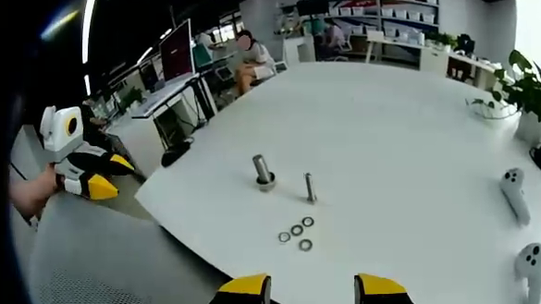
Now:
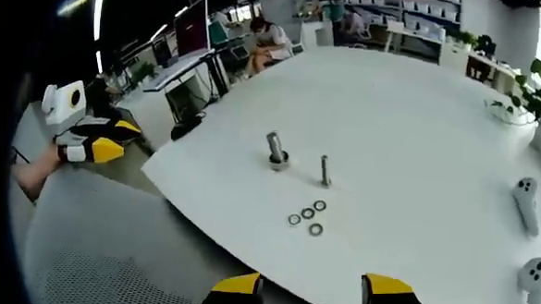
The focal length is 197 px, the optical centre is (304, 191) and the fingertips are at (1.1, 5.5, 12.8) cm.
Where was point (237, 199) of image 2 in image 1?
[227, 221]
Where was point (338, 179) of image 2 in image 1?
[323, 195]
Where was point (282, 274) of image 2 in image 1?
[275, 290]
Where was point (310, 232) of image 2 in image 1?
[300, 248]
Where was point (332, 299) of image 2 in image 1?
out of view
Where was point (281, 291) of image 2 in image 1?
out of view
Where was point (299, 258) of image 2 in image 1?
[290, 273]
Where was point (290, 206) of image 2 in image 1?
[279, 224]
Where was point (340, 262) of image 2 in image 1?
[331, 274]
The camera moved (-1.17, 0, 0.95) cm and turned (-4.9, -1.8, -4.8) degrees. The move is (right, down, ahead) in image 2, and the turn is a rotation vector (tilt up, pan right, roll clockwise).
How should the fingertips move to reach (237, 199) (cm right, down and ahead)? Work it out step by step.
Match in image 1: (227, 221)
Lens distortion: small
Without the rotation = (227, 221) rotated by (4.9, 1.8, 4.8) degrees = (233, 198)
Disparity in x = 233 - 237 = -4 px, too small to triangulate
Depth ~ 31.6 cm
Right of the camera ~ -11.2 cm
Down from the camera ~ 1.3 cm
Offset = (right, down, depth) - fingertips = (-11.2, 1.3, 31.6) - (1.1, 5.5, 12.8) = (-12.3, -4.2, 18.8) cm
Would the fingertips close on that exact spot? no
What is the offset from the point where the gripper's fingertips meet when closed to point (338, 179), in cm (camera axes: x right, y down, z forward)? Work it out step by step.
Match in image 1: (323, 195)
Lens distortion: small
Without the rotation = (323, 195) rotated by (4.9, 1.8, 4.8) degrees = (330, 180)
Disparity in x = 330 - 338 = -8 px, too small to triangulate
Depth ~ 31.4 cm
Right of the camera = (x - centre x) * depth / focal length = (338 - 304) * 31.4 / 197 = 5.4 cm
Down from the camera = (y - centre y) * depth / focal length = (179 - 191) * 31.4 / 197 = -1.9 cm
Offset = (right, down, depth) - fingertips = (5.4, -1.9, 31.4) - (1.1, 5.5, 12.8) = (4.3, -7.4, 18.6) cm
Would the fingertips close on that exact spot? no
